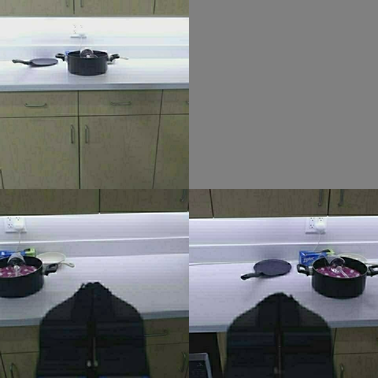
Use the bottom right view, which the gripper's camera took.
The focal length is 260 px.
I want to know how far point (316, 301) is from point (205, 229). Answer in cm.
I'd say 69.0 centimeters.
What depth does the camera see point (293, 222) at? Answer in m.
I'd say 1.343 meters.
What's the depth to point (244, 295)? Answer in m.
I'd estimate 1.090 meters.
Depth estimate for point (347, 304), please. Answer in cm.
About 102.9 centimeters.
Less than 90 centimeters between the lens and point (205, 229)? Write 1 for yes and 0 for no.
0
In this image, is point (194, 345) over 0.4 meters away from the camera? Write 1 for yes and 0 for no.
1
